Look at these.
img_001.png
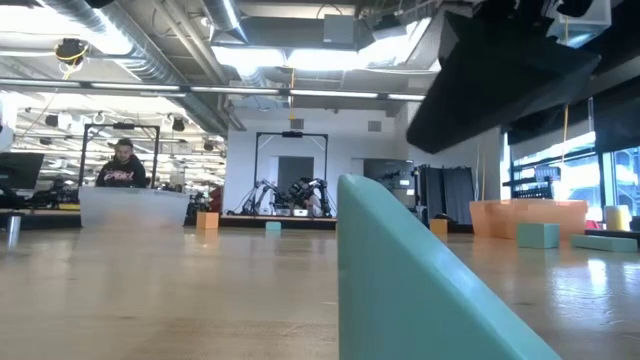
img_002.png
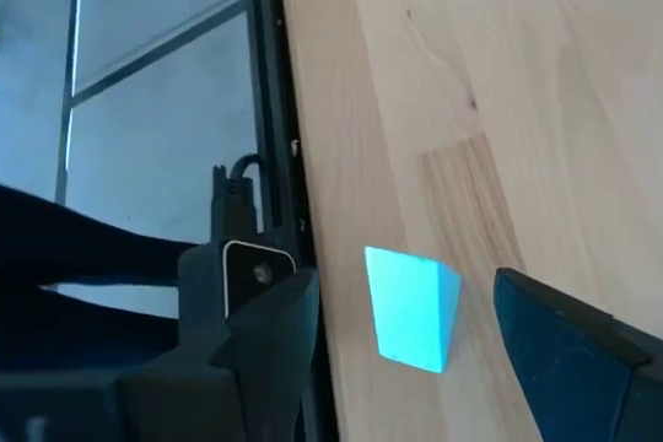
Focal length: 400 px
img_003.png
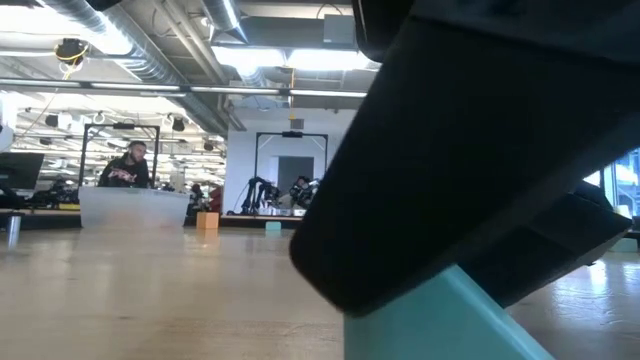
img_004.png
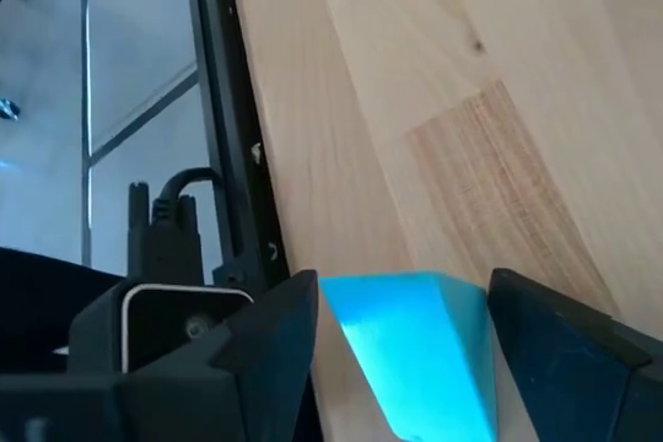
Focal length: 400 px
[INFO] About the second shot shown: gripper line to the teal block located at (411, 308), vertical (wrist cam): Down: 3.1 cm
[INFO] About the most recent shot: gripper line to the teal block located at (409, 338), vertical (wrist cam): Down: 0.1 cm
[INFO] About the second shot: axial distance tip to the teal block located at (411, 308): 3.7 cm
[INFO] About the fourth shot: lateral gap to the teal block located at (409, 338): Left: 0.3 cm
